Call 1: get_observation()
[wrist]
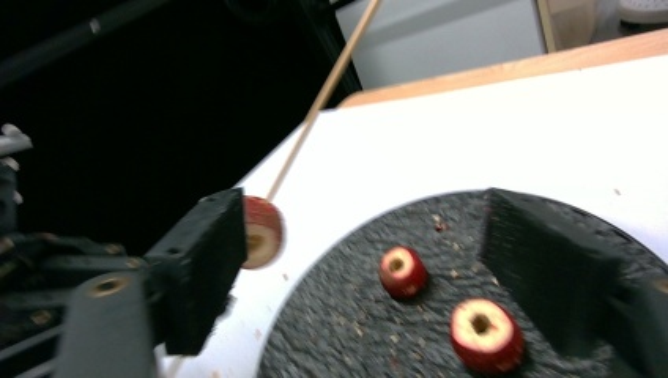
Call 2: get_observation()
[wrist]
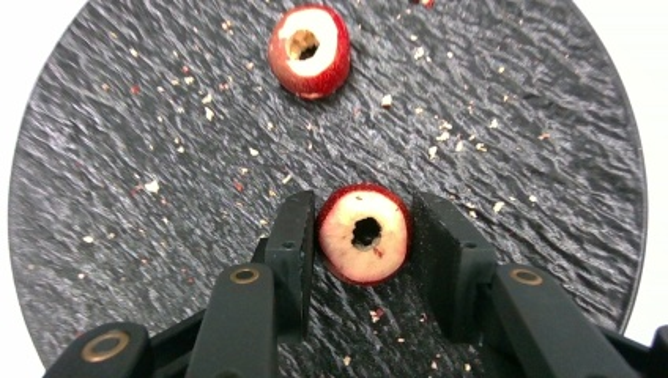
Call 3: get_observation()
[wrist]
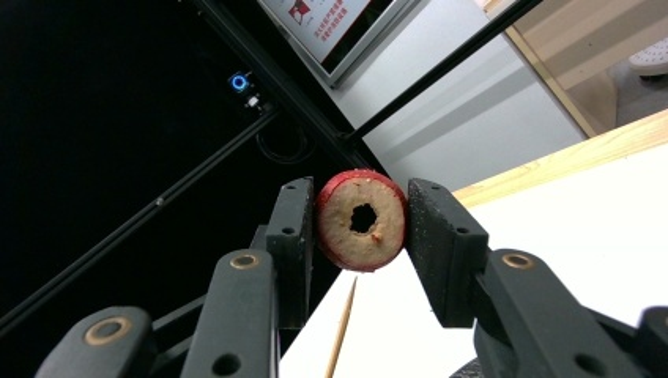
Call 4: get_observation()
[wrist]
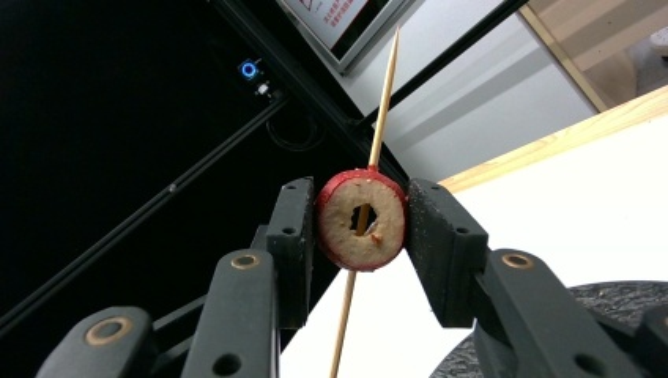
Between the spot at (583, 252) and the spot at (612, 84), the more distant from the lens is the spot at (612, 84).
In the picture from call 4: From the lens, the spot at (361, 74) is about 164.9 cm away.
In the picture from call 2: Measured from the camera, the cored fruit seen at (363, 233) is 8.8 cm away.
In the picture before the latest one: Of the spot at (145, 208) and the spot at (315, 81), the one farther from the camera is the spot at (315, 81).
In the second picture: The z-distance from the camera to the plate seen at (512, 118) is 11.2 cm.
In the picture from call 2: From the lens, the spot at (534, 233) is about 10.8 cm away.
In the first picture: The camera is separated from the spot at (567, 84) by 31.1 cm.
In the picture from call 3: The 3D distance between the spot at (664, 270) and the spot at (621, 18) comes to 131.1 cm.
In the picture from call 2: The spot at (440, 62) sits 11.8 cm from the camera.
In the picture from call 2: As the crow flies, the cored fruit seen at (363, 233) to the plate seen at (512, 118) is 6.7 cm.
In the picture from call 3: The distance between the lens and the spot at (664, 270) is 20.3 cm.
